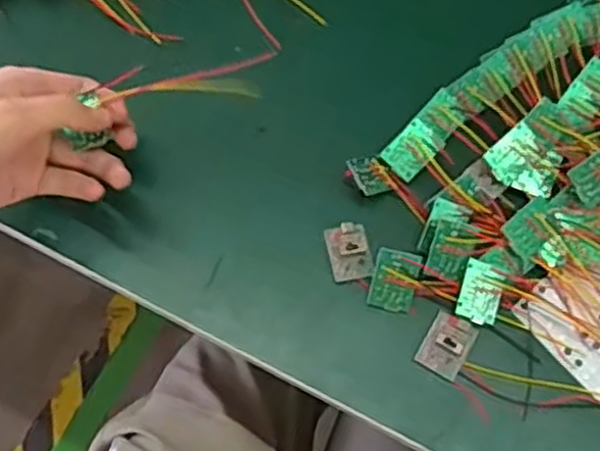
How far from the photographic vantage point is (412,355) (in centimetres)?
45.6

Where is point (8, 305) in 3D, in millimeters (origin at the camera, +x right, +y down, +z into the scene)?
(-462, 127, 1210)

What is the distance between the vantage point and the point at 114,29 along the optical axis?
52.6 cm

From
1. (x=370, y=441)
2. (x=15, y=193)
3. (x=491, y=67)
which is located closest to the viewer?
(x=15, y=193)

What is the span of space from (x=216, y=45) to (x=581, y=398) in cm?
32.6

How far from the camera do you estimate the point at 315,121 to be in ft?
1.688

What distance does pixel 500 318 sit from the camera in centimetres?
46.1

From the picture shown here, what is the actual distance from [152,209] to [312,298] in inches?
4.65

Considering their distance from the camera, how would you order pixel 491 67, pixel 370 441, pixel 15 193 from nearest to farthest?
pixel 15 193
pixel 491 67
pixel 370 441

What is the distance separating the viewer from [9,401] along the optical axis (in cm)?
117.0

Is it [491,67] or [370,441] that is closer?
[491,67]

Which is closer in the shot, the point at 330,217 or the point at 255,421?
the point at 330,217

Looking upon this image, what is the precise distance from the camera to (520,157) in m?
0.477

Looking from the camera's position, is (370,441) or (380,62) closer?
(380,62)

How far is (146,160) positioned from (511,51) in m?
0.255

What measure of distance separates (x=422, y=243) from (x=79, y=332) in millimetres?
858

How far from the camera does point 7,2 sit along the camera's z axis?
0.527 meters

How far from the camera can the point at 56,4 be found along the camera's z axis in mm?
529

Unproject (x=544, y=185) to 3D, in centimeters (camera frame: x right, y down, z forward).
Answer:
(15.7, -2.6, 48.4)

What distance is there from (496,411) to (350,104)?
8.68 inches

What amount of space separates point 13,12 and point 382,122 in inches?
10.50

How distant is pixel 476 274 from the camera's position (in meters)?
0.459

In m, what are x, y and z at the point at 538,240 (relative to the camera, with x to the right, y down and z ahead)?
(0.146, 0.009, 0.463)
